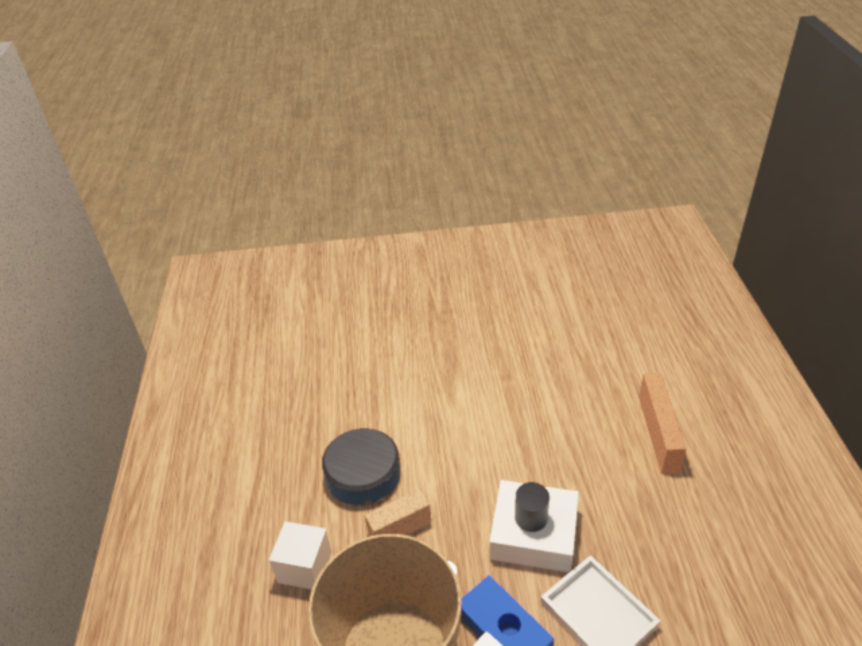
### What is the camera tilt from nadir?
approximately 47 degrees

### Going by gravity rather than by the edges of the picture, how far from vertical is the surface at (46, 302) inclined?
approximately 0 degrees

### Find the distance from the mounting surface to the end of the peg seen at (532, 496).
approximately 3.7 cm

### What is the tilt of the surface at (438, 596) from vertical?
approximately 13 degrees

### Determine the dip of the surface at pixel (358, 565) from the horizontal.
approximately 84 degrees

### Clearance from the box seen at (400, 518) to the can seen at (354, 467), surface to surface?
approximately 2.8 cm

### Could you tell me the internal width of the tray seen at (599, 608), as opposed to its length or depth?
approximately 6.0 cm

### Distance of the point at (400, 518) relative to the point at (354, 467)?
approximately 8.3 cm

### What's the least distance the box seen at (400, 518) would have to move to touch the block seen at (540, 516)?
approximately 6.7 cm

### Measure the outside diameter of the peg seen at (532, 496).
approximately 3.4 cm

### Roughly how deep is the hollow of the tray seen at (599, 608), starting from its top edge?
approximately 0.9 cm

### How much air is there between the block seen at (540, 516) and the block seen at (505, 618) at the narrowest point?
approximately 2.9 cm

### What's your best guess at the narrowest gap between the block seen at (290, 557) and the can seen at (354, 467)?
approximately 5.6 cm

